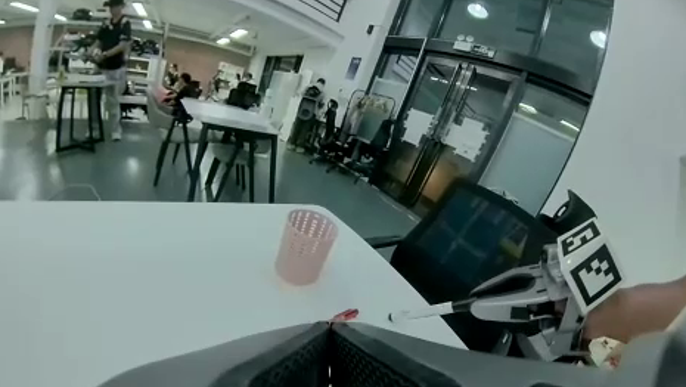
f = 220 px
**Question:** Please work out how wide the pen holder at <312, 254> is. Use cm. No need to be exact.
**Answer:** 8 centimeters

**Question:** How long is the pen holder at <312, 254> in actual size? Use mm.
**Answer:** 128 millimeters

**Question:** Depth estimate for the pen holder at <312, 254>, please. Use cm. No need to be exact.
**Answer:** 35 centimeters

